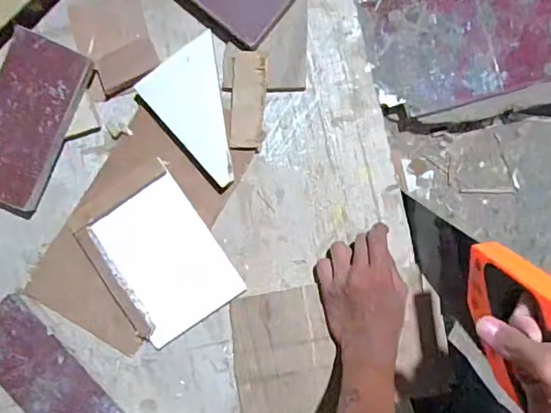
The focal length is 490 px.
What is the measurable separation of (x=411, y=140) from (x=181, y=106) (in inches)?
32.70

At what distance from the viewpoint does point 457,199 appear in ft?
4.12

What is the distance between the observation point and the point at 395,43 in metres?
1.15

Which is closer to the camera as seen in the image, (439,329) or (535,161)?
(439,329)

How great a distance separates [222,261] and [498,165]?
929 mm

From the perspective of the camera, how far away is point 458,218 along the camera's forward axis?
1.25 metres

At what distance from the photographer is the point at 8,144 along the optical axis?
561 mm

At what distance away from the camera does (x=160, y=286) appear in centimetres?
57.6

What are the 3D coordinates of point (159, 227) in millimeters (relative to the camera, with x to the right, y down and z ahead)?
(-138, 25, 579)

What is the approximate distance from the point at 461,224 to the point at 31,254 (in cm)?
101.5

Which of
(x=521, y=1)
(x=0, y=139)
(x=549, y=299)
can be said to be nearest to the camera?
(x=549, y=299)

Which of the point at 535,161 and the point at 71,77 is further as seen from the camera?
the point at 535,161

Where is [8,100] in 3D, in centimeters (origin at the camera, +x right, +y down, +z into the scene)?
(-30.7, -12.1, 55.9)

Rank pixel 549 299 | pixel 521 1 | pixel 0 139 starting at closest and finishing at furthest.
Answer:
pixel 549 299
pixel 0 139
pixel 521 1

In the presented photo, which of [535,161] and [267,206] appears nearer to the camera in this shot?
[267,206]

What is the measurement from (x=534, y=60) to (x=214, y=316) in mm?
985

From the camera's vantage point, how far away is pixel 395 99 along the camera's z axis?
1185 millimetres

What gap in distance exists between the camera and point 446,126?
4.058ft

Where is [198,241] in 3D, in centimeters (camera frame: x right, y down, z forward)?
(-9.2, 4.1, 57.7)

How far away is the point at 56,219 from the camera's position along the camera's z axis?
59.1 cm

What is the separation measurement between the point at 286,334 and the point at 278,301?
0.04 m

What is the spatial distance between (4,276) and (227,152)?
314 mm

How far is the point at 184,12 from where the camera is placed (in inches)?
23.17
